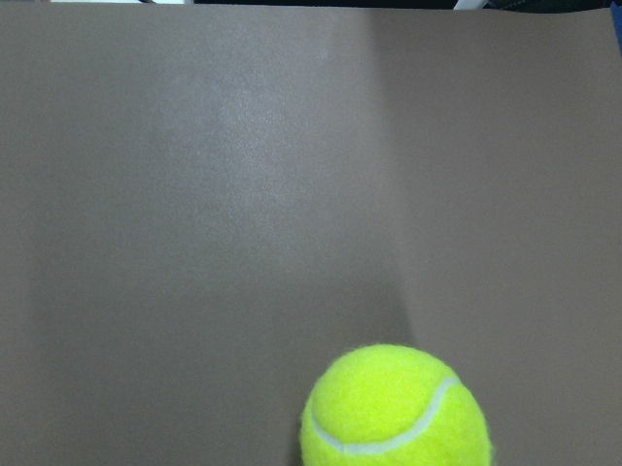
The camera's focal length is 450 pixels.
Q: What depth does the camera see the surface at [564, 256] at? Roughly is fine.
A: 24 centimetres
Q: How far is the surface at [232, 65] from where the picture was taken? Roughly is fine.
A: 24 centimetres
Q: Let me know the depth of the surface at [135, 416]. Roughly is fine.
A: 18 centimetres
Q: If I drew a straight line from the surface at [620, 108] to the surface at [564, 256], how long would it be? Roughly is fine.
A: 11 centimetres
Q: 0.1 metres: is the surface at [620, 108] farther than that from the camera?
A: yes
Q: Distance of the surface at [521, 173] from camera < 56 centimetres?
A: yes
